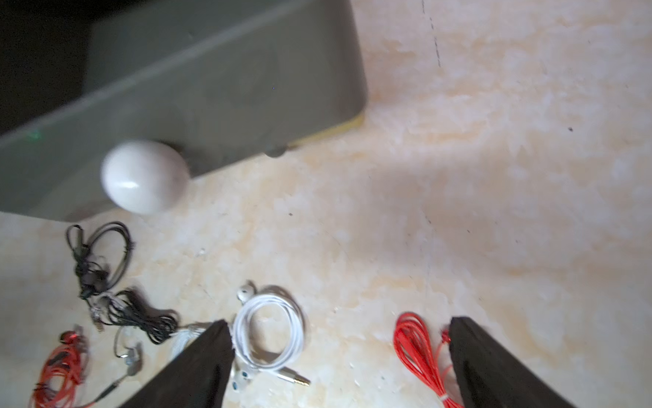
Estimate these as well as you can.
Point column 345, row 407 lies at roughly 21.8 cm from the camera.
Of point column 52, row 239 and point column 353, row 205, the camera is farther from point column 52, row 239.
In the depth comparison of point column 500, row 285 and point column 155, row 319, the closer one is point column 500, row 285.
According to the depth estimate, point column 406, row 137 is 26.6 cm from the camera.
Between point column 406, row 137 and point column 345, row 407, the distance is 24.6 cm.
